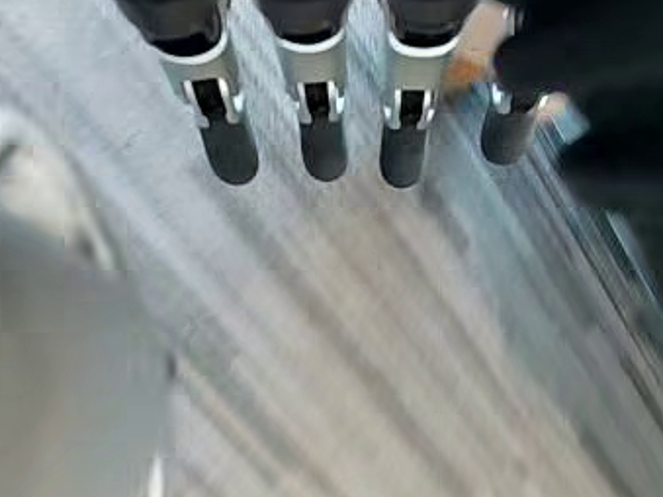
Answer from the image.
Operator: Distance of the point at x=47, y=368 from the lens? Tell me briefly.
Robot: The depth at the point at x=47, y=368 is 18.5 cm.
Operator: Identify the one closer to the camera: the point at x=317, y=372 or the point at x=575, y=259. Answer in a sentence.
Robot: Depth-wise, of the point at x=317, y=372 and the point at x=575, y=259, the nearer is the point at x=317, y=372.
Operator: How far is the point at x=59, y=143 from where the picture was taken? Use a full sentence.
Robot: The distance from the camera to the point at x=59, y=143 comes out to 48.5 cm.
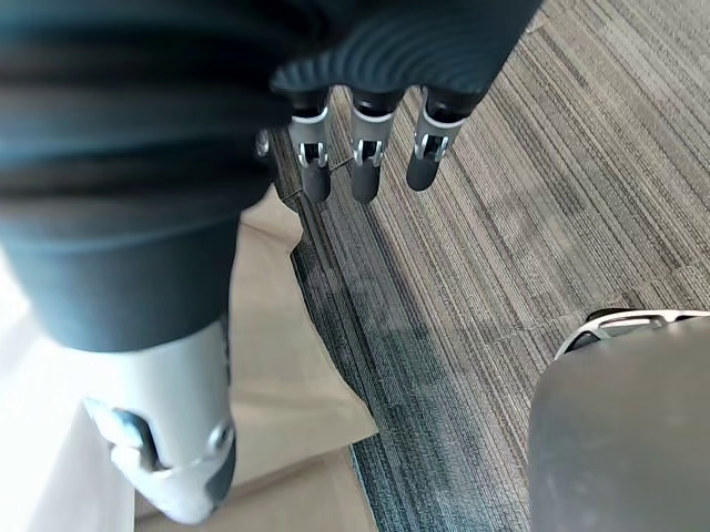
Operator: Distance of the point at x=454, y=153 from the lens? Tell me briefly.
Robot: The depth at the point at x=454, y=153 is 66.0 cm.
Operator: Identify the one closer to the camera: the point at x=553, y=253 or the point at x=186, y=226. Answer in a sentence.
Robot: Depth-wise, of the point at x=553, y=253 and the point at x=186, y=226, the nearer is the point at x=186, y=226.
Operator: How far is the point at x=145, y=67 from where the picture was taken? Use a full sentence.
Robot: The distance from the camera to the point at x=145, y=67 comes out to 3.7 cm.
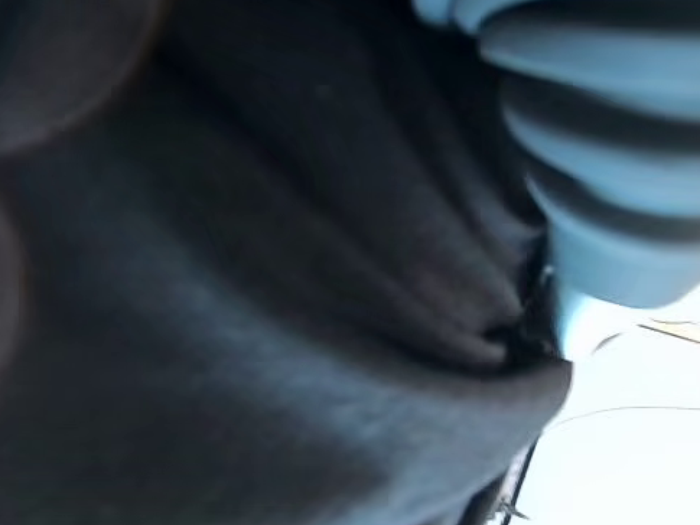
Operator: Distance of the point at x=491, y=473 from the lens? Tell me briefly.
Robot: The depth at the point at x=491, y=473 is 9.2 cm.
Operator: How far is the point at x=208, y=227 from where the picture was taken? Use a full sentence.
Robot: The distance from the camera to the point at x=208, y=227 comes out to 7.2 cm.
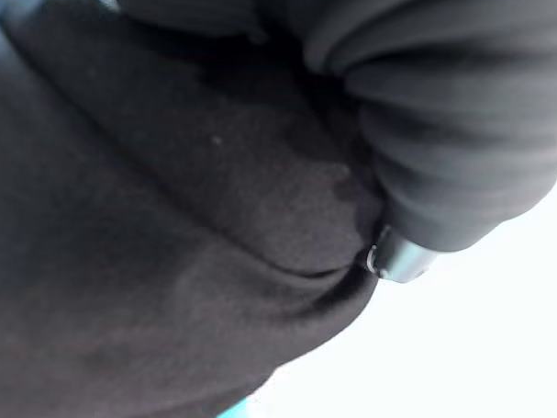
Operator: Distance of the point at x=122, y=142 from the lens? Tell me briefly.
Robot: The depth at the point at x=122, y=142 is 6.7 cm.
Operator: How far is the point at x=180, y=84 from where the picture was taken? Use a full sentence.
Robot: The distance from the camera to the point at x=180, y=84 comes out to 6.9 cm.
